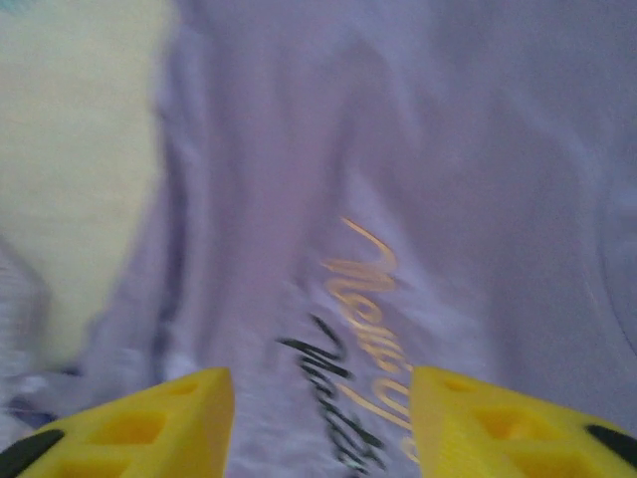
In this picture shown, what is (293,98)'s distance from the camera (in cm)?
22.2

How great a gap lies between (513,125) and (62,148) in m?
0.356

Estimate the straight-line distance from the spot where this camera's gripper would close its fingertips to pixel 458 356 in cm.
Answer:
12.1

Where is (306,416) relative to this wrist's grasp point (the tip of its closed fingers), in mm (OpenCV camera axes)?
(-6, 73, 146)

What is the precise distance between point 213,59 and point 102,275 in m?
0.204

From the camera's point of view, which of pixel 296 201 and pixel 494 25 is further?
pixel 296 201

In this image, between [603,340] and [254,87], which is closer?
[603,340]

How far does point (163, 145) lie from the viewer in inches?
10.94

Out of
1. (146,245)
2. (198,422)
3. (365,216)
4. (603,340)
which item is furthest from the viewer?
(146,245)

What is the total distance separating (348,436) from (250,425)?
0.243 feet

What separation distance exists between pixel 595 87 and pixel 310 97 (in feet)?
0.431

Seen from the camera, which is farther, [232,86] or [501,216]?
[232,86]

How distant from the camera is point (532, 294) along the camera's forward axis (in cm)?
17.1

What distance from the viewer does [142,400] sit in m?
0.074

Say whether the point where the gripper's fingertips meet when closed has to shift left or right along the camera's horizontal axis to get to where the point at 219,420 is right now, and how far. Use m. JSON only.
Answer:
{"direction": "left", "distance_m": 0.022}

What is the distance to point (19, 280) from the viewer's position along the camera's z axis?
0.405 meters

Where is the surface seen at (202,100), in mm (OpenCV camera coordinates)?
(-73, -92, 256)

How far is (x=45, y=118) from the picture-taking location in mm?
352

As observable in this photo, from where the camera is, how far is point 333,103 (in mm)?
210

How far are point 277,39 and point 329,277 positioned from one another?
5.49 inches

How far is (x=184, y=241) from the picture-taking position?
0.908 feet

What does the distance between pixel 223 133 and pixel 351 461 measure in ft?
0.700

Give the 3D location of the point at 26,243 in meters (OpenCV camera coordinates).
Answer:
(-0.290, 0.003, 0.391)

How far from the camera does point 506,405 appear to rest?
69 millimetres

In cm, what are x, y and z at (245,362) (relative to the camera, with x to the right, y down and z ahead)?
(-4.5, 8.1, 25.9)

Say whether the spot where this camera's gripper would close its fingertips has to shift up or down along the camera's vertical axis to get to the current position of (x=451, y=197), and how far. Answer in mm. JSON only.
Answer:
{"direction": "up", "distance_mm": 55}

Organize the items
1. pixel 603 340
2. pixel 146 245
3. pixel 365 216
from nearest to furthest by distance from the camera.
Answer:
pixel 603 340, pixel 365 216, pixel 146 245
